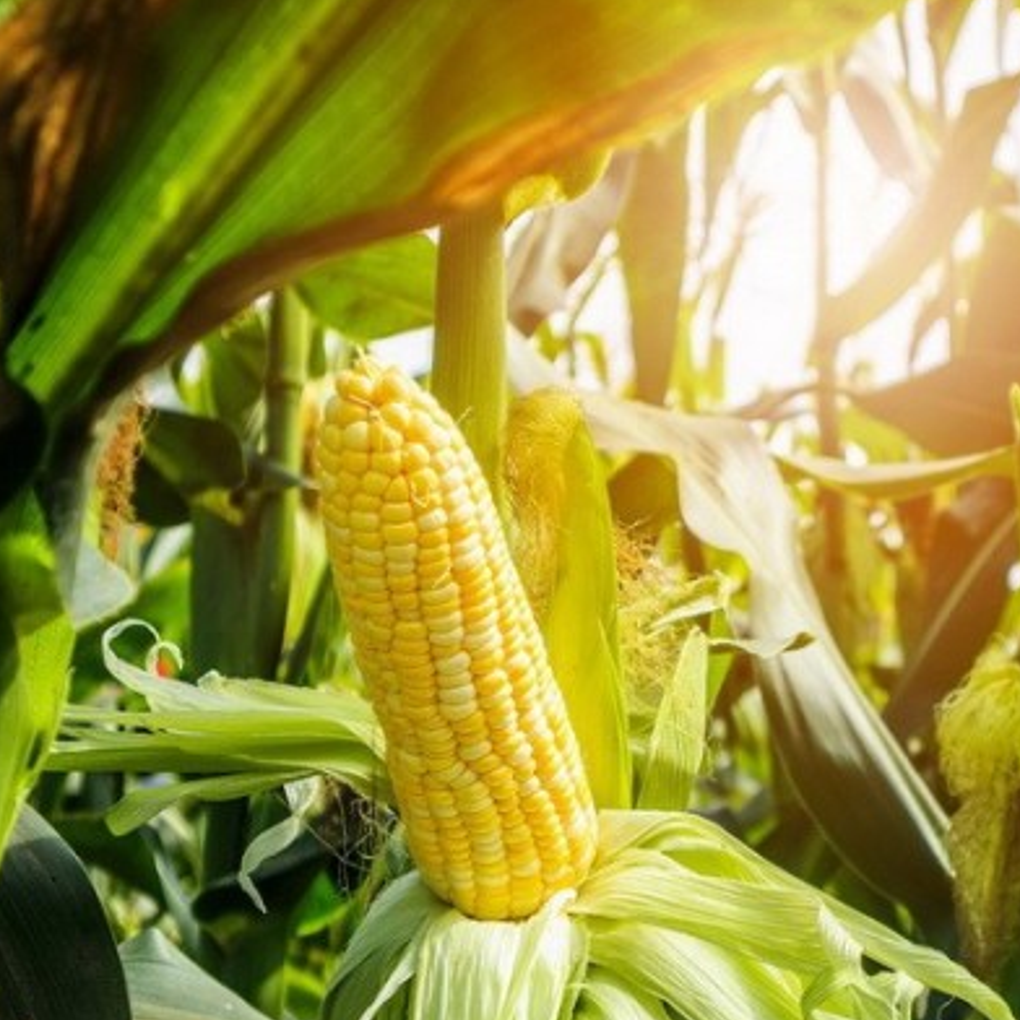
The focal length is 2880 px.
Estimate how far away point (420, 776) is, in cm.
82.5
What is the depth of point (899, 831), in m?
1.153
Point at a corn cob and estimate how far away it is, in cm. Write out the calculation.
Location: (451, 651)
Opposite edges: (362, 365), (529, 912)
Span in the image = √((529 − 362)² + (912 − 365)²) = 572 px
Physical span ≈ 16.0 cm
Distance from the camera = focal length × physical span / span in the image = 2880 × 16.0 / 572 = 80.6 cm
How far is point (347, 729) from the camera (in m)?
0.886
